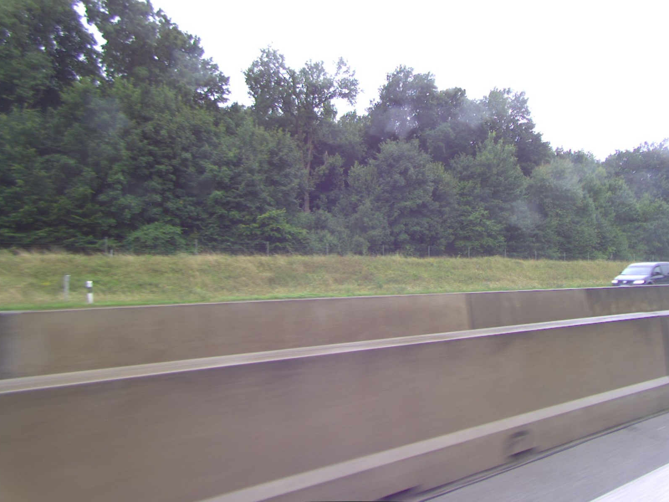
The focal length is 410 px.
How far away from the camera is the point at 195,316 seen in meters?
4.87

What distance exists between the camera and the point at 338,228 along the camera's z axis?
4462 centimetres

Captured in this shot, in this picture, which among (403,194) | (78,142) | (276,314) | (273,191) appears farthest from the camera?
(403,194)

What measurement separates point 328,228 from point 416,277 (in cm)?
1669

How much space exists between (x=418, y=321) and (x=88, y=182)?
109ft

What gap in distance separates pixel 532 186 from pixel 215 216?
45.2m

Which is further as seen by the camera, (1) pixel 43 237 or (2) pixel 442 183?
(2) pixel 442 183

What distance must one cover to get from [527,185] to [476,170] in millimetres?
12257

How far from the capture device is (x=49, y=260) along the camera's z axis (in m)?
23.5

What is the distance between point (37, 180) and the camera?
3172cm

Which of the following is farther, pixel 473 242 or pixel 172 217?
pixel 473 242

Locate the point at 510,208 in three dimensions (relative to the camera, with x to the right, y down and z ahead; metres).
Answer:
(23.64, -5.55, 54.07)

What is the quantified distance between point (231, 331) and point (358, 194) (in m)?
43.8

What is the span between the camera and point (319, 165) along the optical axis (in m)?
57.5

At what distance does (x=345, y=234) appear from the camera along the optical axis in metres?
44.0

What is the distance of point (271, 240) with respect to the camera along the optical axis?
38.2m

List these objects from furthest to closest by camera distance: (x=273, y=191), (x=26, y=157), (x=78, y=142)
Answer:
(x=273, y=191)
(x=78, y=142)
(x=26, y=157)

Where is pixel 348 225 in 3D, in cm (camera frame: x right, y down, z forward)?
(168, -278, 4628)

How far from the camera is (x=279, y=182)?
39.6m

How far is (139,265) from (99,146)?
13361mm

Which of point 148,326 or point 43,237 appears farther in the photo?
point 43,237

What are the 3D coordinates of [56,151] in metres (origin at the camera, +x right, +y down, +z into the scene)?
(-21.56, -7.41, 33.41)

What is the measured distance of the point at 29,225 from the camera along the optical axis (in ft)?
104
